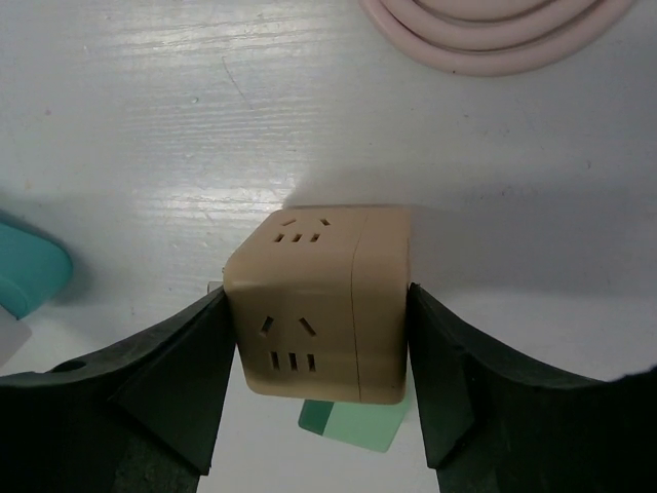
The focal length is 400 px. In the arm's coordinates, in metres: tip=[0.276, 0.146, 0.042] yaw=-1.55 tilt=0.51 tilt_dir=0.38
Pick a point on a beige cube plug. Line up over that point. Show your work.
Beige cube plug: at (313, 308)
Where the gripper would land: (322, 294)
Offset right in the picture ~ 0.003 m
Offset up in the picture ~ 0.010 m, after correcting for the viewing angle (in raw pixels, the point is below the landing spot)
Picture right, in the arm's axes = (cos(yaw), sin(yaw)) = (cos(-1.55), sin(-1.55)) = (0.021, -1.000)
Picture up, in the arm's axes = (-sin(yaw), cos(yaw)) = (1.000, 0.021)
Move = offset right * picture right + offset up * picture up = 0.003 * (0.021, -1.000) + 0.010 * (1.000, 0.021) = (0.010, -0.003) m
Target = tip + move = (0.276, 0.146) + (0.010, -0.003) = (0.286, 0.143) m
Distance to move = sqrt(0.010**2 + (-0.003)**2) = 0.010 m
Lined up before the move (within 0.02 m)? 0.010 < 0.02, so yes
